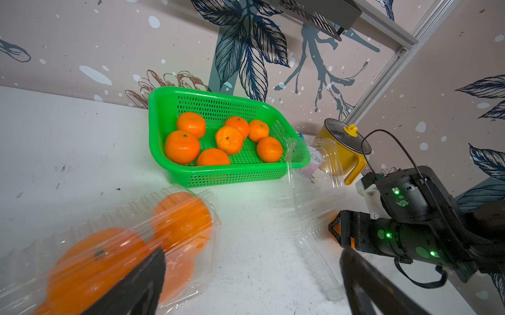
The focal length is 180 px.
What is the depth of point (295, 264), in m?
0.352
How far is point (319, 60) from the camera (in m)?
0.613
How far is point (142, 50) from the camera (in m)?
0.449
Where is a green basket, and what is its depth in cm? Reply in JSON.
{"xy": [172, 101], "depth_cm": 45.5}
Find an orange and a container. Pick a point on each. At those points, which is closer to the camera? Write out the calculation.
Orange: pixel (192, 124), depth ~ 44.3 cm
Container: pixel (319, 192), depth ~ 53.6 cm
Depths: 44.3 < 53.6
Closer to the camera: orange
